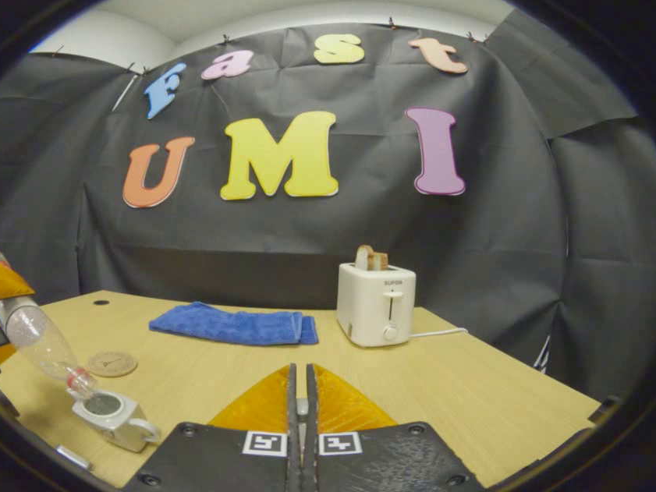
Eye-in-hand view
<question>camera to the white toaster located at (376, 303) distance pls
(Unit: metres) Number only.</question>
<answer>0.45</answer>
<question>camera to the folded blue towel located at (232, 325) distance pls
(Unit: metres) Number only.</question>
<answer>0.52</answer>
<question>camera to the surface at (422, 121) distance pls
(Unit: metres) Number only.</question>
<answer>0.65</answer>
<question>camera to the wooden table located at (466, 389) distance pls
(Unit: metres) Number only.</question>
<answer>0.27</answer>
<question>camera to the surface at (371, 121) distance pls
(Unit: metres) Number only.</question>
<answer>0.69</answer>
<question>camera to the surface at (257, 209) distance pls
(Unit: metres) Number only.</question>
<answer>0.75</answer>
